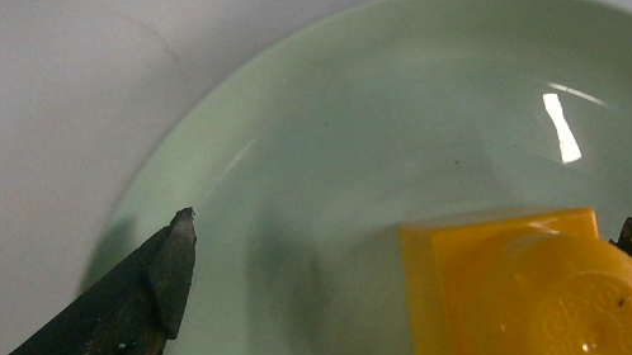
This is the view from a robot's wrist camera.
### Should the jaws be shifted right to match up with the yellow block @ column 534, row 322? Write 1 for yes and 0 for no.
1

